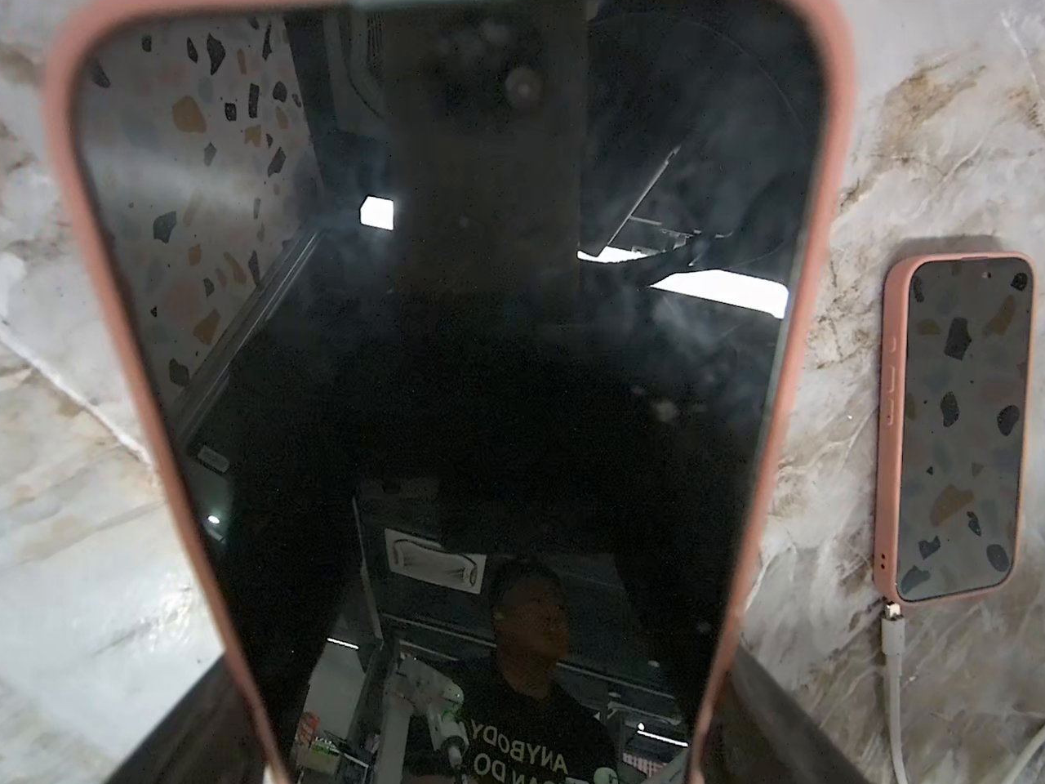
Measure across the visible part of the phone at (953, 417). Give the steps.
Real size ≈ 14.7 cm
Edge pixels: (946, 598), (961, 254)
Size in pixels = √((961 − 946)² + (598 − 254)²) = 344 px
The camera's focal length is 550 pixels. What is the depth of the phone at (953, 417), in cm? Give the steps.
Depth = focal length × real size / size in pixels = 550 × 14.7 / 344 = 23.5 cm
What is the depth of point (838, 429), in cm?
24.4
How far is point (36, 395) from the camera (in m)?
0.177
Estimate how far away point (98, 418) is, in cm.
18.1
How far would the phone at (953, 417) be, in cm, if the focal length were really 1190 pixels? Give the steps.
Depth = focal length × real size / size in pixels = 1190 × 14.7 / 344 = 50.9 cm
